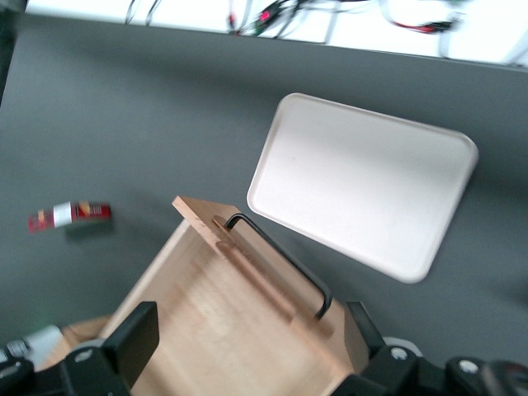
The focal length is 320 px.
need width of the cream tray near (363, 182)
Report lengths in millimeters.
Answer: Approximately 271 mm.
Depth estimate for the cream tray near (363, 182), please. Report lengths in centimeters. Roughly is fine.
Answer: Depth: 60 cm.
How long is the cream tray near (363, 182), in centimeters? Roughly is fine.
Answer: Maybe 38 cm.
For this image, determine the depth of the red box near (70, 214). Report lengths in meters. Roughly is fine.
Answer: The camera is 0.76 m from the red box near (70, 214).
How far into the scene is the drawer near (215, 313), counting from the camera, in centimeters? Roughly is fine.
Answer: Estimated at 48 cm.
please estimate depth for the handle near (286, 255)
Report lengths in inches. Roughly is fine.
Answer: Around 17 in.
